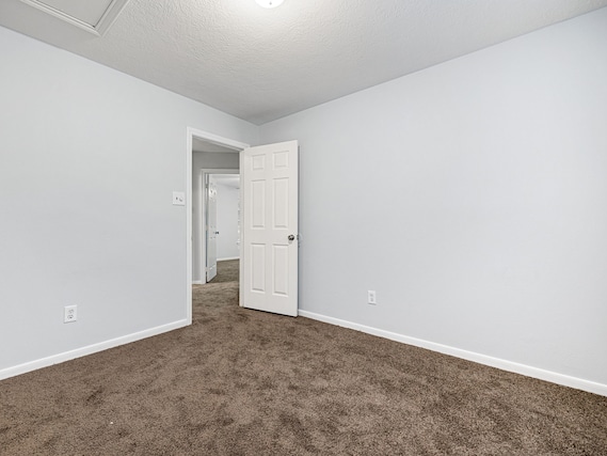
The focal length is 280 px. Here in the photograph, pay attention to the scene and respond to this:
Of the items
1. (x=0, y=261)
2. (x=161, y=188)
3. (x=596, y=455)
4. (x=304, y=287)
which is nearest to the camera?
(x=596, y=455)

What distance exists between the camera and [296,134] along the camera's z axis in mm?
3402

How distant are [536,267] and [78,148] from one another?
3570 mm

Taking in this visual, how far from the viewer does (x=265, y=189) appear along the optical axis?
3398mm

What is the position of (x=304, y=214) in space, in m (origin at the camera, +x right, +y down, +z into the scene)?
(0.00, -0.17, 3.32)

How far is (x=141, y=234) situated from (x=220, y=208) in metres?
6.37

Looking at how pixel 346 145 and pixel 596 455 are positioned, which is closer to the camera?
pixel 596 455

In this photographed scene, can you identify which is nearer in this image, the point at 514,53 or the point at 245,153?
the point at 514,53

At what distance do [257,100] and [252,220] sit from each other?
1394 millimetres

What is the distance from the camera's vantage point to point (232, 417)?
149cm

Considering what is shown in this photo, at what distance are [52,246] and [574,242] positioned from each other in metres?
3.68

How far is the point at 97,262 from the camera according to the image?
7.31 feet

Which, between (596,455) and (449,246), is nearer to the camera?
(596,455)

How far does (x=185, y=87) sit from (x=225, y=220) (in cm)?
647

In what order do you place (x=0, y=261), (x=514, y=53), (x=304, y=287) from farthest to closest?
(x=304, y=287) → (x=514, y=53) → (x=0, y=261)

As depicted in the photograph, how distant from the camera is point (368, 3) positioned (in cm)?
172

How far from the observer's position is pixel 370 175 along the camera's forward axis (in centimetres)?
282

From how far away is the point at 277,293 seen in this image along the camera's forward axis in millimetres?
3302

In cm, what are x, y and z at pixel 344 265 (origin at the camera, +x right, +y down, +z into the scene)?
(42, 40, 298)

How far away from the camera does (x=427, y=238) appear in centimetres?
249

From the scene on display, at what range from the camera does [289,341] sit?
254 centimetres

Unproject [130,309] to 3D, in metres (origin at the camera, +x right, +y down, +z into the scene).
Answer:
(-1.59, 0.74, 2.44)

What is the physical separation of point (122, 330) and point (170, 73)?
2.35 meters
